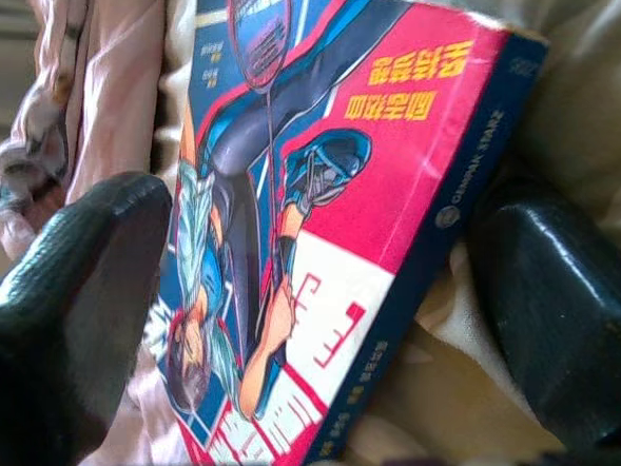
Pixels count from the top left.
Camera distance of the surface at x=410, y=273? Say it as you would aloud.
eighty-six millimetres
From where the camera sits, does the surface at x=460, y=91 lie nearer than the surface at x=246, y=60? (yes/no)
yes
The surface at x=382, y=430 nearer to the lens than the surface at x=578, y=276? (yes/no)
no
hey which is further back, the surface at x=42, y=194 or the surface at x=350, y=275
the surface at x=42, y=194
